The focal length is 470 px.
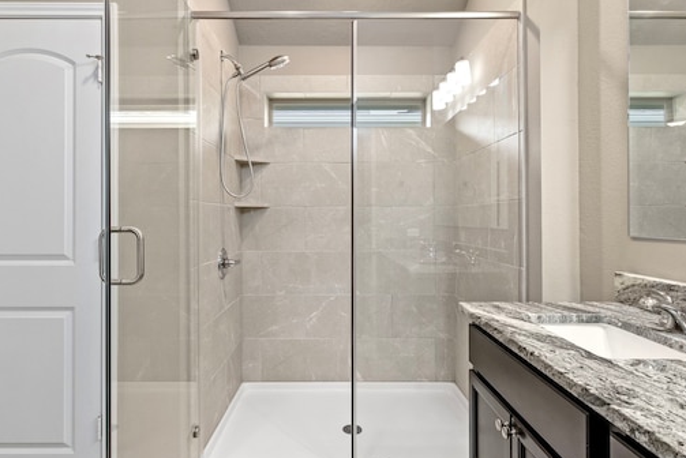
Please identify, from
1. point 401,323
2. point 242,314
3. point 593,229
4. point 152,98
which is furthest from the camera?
point 242,314

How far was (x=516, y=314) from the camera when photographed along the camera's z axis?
1.43 m

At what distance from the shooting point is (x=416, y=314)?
222 cm

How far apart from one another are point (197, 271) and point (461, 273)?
120 centimetres

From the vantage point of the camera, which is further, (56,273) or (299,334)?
(299,334)

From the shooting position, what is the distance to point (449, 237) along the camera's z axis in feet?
7.15

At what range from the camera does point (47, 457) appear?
78.7 inches

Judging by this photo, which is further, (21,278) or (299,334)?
(299,334)

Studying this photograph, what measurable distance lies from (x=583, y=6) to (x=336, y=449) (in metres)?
2.24

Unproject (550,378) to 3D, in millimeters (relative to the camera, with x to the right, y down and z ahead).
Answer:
(434, 313, 1002)

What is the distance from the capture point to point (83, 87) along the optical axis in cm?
195

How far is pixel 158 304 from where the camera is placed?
1.60 meters

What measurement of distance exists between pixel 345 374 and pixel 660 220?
2175mm

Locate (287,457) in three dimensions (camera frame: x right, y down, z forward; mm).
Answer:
(-265, 1078, 2240)

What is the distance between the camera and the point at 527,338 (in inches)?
44.9

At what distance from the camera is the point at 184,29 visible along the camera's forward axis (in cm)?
192

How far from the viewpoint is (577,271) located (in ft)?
6.34

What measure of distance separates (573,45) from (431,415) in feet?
5.71

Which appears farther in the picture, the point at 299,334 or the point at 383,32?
the point at 299,334

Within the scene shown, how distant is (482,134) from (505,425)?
132 centimetres

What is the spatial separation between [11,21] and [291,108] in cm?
160

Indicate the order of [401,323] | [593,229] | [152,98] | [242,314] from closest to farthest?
[152,98]
[593,229]
[401,323]
[242,314]

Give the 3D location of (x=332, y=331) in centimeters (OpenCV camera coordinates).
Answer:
(-8, 70, 321)
